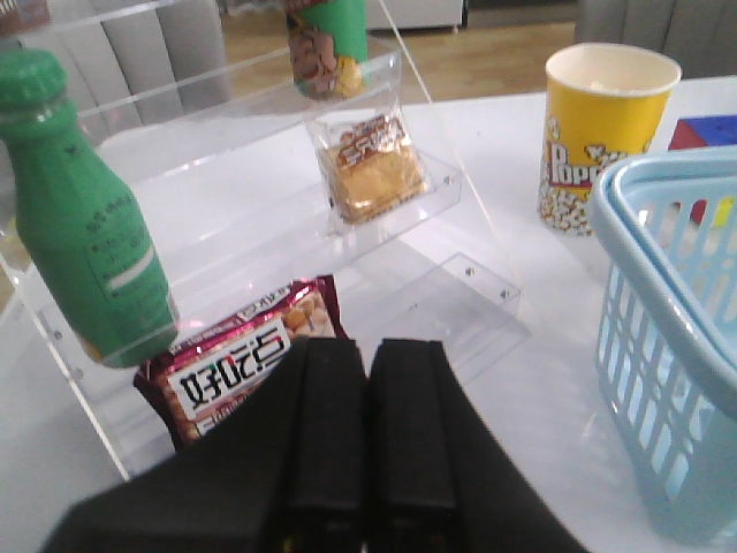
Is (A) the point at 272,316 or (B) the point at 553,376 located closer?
(A) the point at 272,316

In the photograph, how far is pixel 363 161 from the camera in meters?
0.453

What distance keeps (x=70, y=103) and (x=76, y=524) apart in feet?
0.955

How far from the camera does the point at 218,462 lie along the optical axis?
0.074 meters

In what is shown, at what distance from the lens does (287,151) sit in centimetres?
81.3

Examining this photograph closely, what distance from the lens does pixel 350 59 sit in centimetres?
46.3

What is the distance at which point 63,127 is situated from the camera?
29.4 cm

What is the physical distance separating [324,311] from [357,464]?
0.327 m

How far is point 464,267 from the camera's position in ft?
1.940

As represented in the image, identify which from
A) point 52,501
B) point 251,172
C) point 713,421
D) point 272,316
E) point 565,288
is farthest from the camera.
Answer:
point 251,172

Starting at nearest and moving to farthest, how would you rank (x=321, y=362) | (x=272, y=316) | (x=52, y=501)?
1. (x=321, y=362)
2. (x=272, y=316)
3. (x=52, y=501)

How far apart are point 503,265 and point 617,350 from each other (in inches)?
7.33

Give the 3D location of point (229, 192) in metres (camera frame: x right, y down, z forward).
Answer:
(-0.182, -0.076, 0.737)

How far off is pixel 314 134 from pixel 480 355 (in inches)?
9.50

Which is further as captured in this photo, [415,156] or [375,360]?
[415,156]

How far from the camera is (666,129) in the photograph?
78.1 centimetres

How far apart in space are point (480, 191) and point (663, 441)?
1.299ft

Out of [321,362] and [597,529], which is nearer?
[321,362]

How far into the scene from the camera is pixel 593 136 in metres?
0.531

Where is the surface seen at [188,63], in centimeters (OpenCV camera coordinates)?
(-50.5, -52.1, 158.4)

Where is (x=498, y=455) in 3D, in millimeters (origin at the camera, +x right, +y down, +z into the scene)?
(18, 29, 81)

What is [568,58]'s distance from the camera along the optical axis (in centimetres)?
56.2

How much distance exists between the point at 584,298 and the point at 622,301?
161 mm
